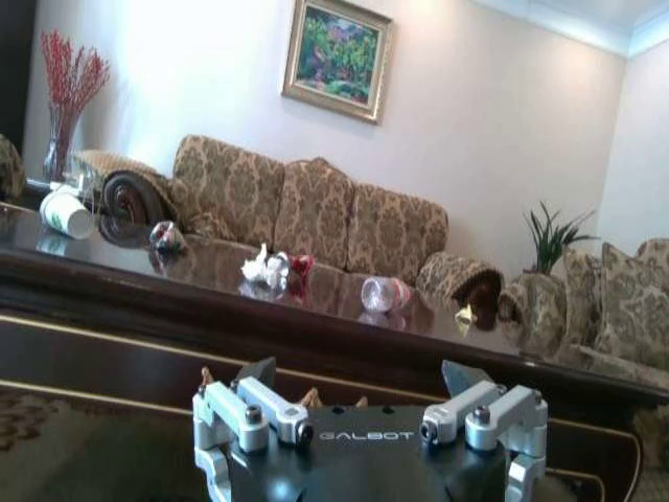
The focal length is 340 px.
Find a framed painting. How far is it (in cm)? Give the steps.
Location: (335, 58)
Edges: (287, 53), (388, 65)
Span in pixels = sqrt((388 - 287)^2 + (65 - 53)^2) = 102 px
Actual span: about 81.9 cm
Depth = focal length * actual span / span in pixels = 340 * 81.9 / 102 = 273.0 cm
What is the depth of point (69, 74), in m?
2.34
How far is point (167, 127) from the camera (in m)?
2.60
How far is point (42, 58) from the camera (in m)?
2.46
